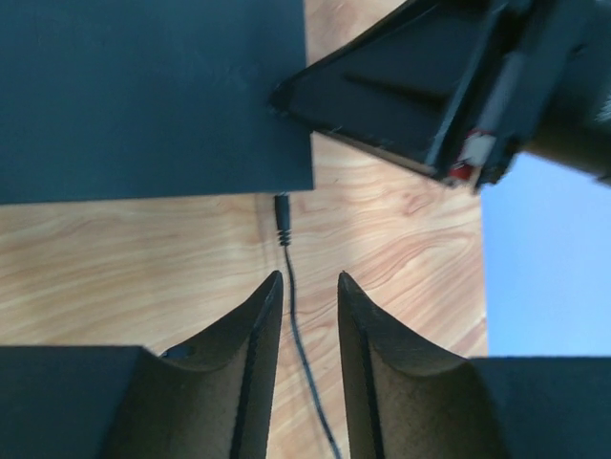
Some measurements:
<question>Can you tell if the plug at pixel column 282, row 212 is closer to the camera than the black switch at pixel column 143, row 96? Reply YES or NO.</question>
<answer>NO</answer>
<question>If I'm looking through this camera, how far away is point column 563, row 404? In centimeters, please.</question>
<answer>3.1 cm</answer>
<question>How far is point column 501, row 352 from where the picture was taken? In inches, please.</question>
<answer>20.1 in</answer>
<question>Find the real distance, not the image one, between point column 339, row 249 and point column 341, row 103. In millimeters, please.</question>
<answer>116 mm</answer>
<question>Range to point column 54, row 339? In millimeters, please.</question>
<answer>130 mm</answer>
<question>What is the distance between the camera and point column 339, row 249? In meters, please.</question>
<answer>0.248 m</answer>
